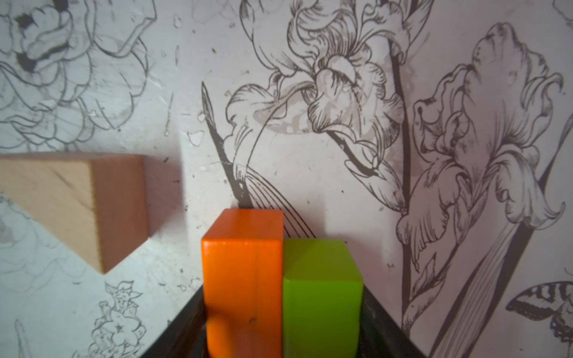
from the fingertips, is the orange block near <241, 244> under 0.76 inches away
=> No
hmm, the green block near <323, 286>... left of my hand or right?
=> Right
